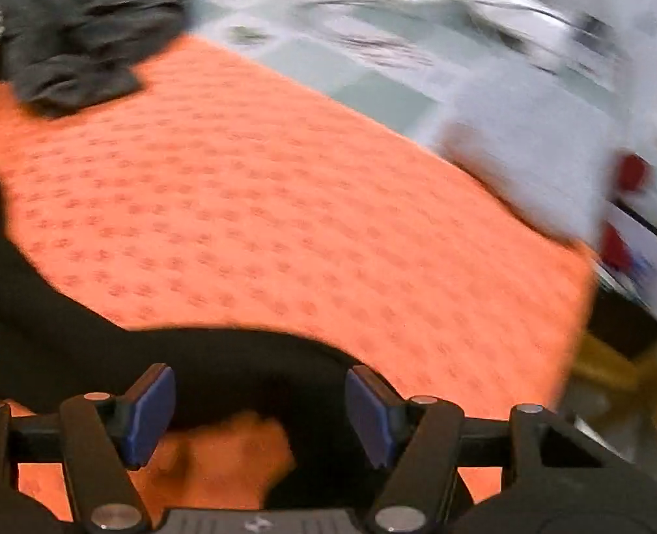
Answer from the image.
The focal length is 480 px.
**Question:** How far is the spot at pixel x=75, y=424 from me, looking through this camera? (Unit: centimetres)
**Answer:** 7.7 cm

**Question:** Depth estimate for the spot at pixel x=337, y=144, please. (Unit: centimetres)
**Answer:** 43.1 cm

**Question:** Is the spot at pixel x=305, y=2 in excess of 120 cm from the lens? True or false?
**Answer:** false

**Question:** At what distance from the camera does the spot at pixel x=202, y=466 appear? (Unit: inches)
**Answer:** 10.0 in

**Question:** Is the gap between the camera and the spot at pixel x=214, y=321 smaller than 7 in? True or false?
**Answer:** false

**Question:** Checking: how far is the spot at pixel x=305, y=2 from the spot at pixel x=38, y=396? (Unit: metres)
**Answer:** 0.600 m

